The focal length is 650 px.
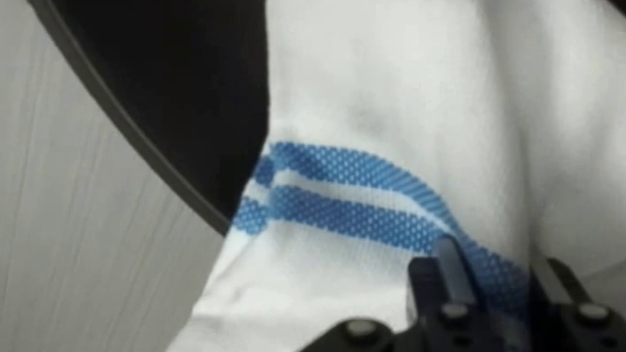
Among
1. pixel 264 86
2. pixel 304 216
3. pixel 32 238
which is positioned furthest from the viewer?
pixel 32 238

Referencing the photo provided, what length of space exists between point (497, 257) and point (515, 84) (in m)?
0.043

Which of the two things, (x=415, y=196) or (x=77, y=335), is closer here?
(x=415, y=196)

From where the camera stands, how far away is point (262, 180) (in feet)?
0.618

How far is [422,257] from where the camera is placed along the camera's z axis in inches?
6.23

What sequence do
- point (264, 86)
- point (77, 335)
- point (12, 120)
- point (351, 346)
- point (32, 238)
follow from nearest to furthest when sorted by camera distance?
point (351, 346), point (264, 86), point (12, 120), point (32, 238), point (77, 335)

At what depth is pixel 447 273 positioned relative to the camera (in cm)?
14.5

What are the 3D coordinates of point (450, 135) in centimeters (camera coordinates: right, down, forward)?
(3.3, -1.0, 15.7)

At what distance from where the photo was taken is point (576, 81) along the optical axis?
0.523 feet

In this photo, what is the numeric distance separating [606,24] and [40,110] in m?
0.217

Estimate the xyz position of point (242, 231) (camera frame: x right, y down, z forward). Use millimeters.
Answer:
(-20, 16, 190)

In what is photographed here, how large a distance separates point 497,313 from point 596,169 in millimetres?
47

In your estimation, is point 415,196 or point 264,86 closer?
point 415,196

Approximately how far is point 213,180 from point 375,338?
0.097 meters

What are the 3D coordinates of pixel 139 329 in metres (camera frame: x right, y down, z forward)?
(-0.089, 0.080, 0.342)

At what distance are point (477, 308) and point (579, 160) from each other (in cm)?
5.8

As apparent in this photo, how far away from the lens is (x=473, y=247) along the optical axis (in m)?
0.156

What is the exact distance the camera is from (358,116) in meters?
0.174

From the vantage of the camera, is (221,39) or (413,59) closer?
(413,59)

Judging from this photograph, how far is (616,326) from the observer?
0.394 feet

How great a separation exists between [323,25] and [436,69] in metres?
0.034

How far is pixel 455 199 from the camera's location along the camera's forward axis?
0.158m

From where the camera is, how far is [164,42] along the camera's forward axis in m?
0.190
